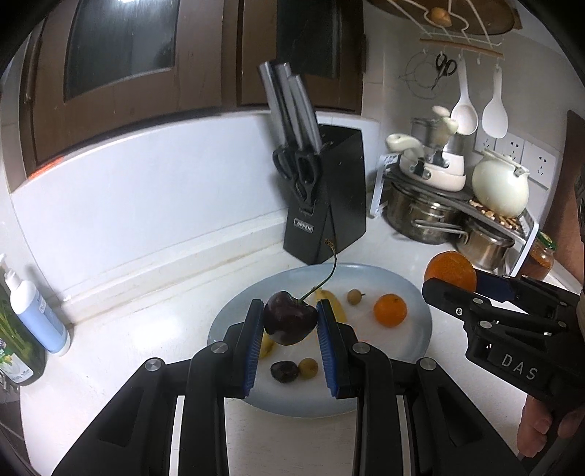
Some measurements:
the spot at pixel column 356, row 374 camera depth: 6.4 cm
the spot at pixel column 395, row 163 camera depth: 49.3 cm
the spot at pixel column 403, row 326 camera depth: 27.8 cm
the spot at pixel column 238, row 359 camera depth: 6.9 cm
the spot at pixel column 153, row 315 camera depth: 29.2 cm
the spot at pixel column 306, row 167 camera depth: 29.6 cm
